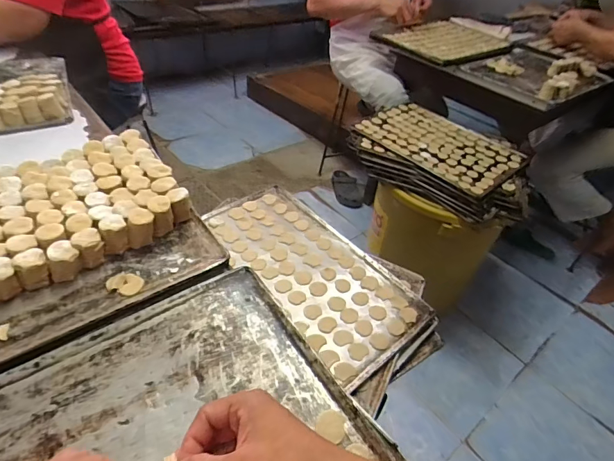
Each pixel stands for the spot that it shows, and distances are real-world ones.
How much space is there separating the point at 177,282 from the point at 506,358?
135.6cm

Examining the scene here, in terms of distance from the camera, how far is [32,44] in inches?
40.96

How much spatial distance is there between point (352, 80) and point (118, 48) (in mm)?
879

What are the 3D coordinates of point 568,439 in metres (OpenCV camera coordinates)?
(0.807, 0.643, 1.219)

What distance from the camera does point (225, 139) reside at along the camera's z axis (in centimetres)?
248.8

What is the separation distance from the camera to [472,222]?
1.06 meters

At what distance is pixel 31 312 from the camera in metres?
0.45

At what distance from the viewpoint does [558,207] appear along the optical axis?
6.214ft

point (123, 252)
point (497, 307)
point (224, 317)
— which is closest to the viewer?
point (224, 317)

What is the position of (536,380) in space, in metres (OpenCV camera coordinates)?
(0.821, 0.534, 1.412)

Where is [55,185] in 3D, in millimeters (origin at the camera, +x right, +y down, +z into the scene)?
(-354, -63, 556)

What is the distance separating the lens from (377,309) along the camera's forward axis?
0.70m

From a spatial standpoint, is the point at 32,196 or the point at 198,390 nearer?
the point at 198,390

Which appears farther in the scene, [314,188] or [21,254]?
[314,188]

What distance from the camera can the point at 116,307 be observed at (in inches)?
17.95

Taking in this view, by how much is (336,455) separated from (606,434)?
1.45 m

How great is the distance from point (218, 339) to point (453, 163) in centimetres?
94.7

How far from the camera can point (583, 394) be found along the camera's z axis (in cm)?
136.7

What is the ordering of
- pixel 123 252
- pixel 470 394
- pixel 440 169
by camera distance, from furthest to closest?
pixel 470 394 → pixel 440 169 → pixel 123 252

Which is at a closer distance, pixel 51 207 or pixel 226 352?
pixel 226 352

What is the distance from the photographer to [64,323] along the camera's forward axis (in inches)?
17.35

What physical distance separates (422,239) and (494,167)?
0.30m

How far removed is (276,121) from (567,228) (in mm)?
1761
